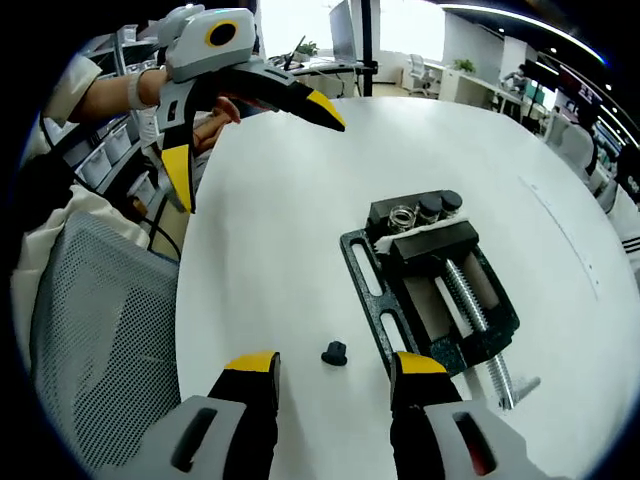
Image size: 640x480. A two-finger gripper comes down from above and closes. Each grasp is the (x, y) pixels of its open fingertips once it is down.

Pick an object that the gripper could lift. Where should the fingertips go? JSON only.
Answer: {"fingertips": [[307, 364], [361, 343]]}

